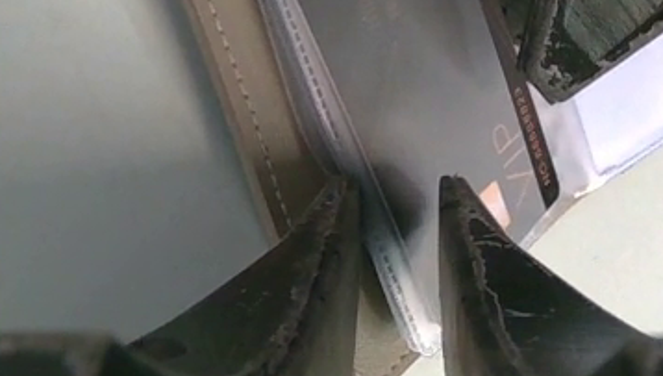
By how much does the camera's distance to the spot at (373,76) exceed its distance to the spot at (25,50)? Tell me briefly.
by 0.027 m

camera to the spot at (337,267) longer than camera to the spot at (641,91)? Yes or no?
No

Which is farther from the spot the photo was taken from, the spot at (645,65) or the spot at (236,21)? Tell me briefly.
The spot at (645,65) is farther.

What's the depth to the spot at (623,113)? Tell me briefly.
Maybe 0.202 m.

dist the spot at (25,50) to the spot at (337,267)? Tell me briefly.
Approximately 0.057 m.

